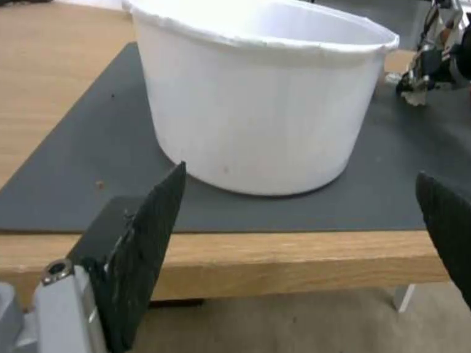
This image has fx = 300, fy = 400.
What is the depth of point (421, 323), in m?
1.203
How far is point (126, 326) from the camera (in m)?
0.084
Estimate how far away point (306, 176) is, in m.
0.247
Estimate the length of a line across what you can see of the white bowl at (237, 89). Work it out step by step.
Physical span ≈ 17.5 cm
Edge pixels: (144, 72), (364, 114)
Span in pixels = √((364 - 144)² + (114 - 72)²) = 224 px
